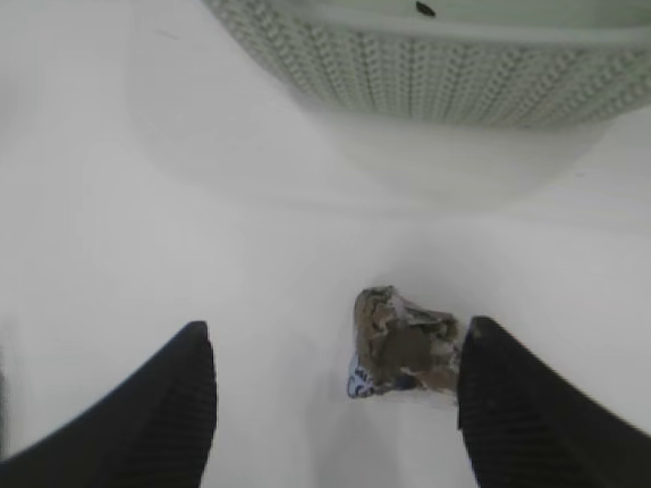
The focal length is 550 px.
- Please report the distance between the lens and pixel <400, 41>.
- About 112 millimeters
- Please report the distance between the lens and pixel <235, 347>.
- About 177 millimeters
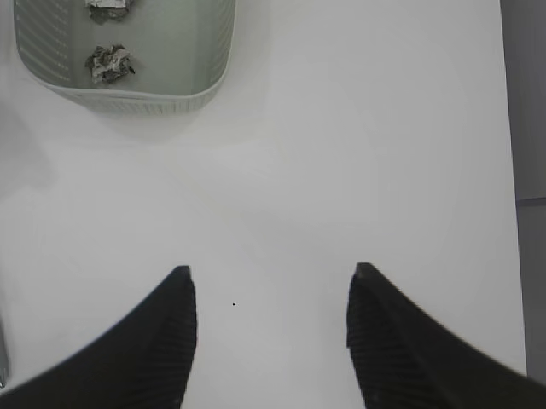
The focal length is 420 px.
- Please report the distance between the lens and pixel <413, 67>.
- About 444 millimeters
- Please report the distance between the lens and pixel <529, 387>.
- About 63 millimeters
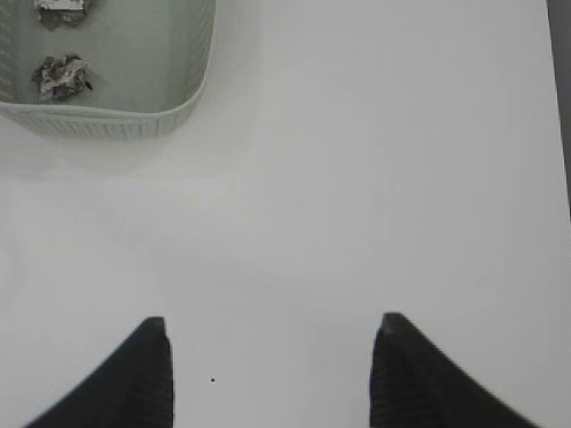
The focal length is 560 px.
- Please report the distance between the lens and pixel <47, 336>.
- About 393 millimeters
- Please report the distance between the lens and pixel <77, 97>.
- About 422 millimeters
